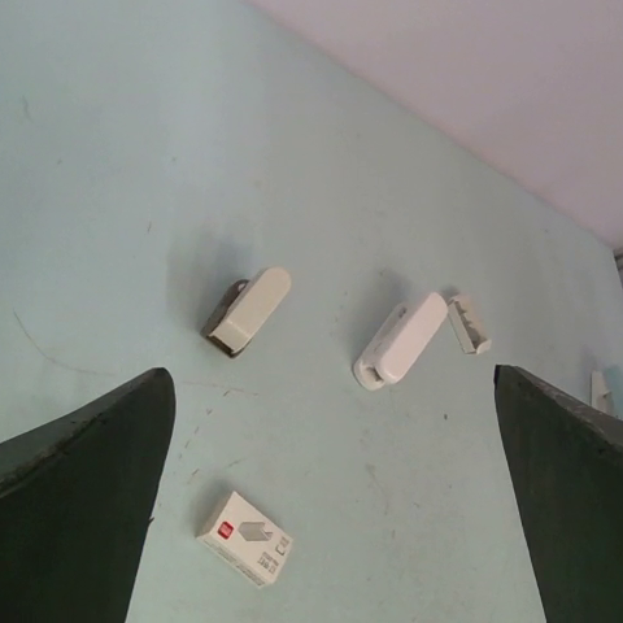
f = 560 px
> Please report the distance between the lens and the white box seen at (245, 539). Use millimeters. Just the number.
340
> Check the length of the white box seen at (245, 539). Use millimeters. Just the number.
57
